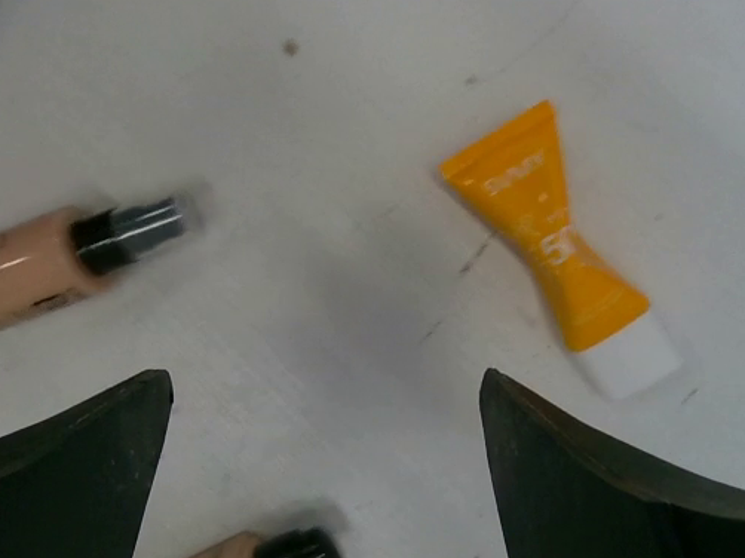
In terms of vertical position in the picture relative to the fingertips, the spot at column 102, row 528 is further down.
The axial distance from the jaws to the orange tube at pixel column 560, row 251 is 6.7 cm.
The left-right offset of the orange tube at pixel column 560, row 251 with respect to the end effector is 8.1 cm to the right.
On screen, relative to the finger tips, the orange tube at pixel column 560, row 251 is higher.
